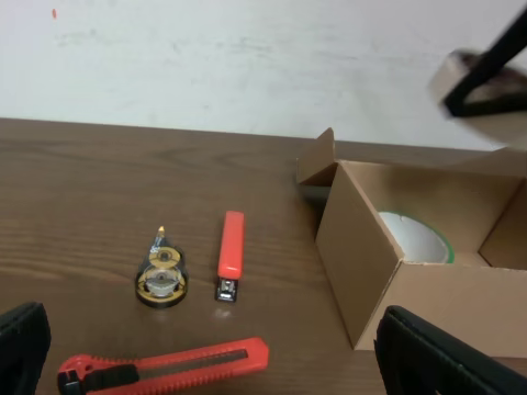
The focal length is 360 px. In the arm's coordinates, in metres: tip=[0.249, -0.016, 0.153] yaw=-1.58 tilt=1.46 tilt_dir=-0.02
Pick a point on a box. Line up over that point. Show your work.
Box: at (485, 296)
Where the gripper would land: below the image
Error right in the image ≈ 0.195 m
Error up in the image ≈ 0.104 m
Image right, in the arm's axes = (cos(yaw), sin(yaw)) = (cos(-1.58), sin(-1.58)) = (-0.009, -1.000)
Image up, in the arm's axes = (-sin(yaw), cos(yaw)) = (1.000, -0.009)
Move = error right × image right + error up × image up = 0.195 × (-0.009, -1.000) + 0.104 × (1.000, -0.009) = (0.102, -0.196) m
Goal = tip + move = (0.249, -0.016) + (0.102, -0.196) = (0.351, -0.212) m
Length of the move = √(0.102² + (-0.196)²) = 0.221 m
Lined up before moving (within 0.02 m)? 0.221 ≥ 0.02, so no
